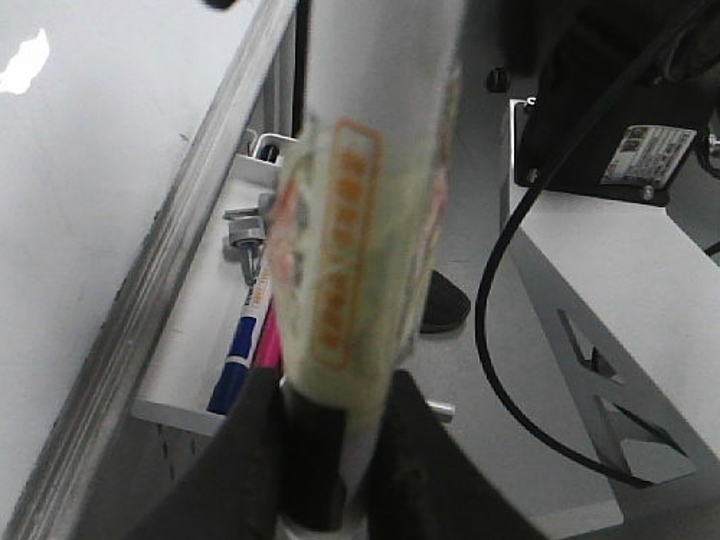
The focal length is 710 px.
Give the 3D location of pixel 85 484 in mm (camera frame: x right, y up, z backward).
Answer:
(-82, -64, -216)

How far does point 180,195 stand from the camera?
28.2cm

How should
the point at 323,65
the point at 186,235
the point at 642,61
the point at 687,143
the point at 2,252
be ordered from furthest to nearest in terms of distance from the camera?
1. the point at 687,143
2. the point at 642,61
3. the point at 186,235
4. the point at 2,252
5. the point at 323,65

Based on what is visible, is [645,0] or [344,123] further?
[645,0]

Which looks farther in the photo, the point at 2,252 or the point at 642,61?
the point at 642,61

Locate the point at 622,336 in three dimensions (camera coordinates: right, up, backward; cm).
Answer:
(15.4, -3.8, -42.8)

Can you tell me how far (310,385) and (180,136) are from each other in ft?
0.745

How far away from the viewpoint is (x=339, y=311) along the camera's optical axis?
8.3 cm

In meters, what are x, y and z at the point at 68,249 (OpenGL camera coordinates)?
(-0.099, 0.007, -0.238)

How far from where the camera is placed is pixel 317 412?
92mm

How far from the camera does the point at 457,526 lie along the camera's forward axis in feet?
0.243

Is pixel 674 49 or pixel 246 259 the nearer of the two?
pixel 674 49

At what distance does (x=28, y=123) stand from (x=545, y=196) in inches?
12.06

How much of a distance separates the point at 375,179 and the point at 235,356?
369 mm

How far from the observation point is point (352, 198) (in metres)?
0.074

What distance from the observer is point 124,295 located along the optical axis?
251 millimetres

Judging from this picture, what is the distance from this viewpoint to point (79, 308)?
9.31 inches

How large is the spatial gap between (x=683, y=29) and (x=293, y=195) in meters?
0.327

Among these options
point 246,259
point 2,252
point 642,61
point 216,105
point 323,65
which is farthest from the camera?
point 246,259

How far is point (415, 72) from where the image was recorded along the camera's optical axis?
0.068 meters

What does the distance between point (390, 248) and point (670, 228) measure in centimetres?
41.2

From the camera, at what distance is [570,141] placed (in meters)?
0.369
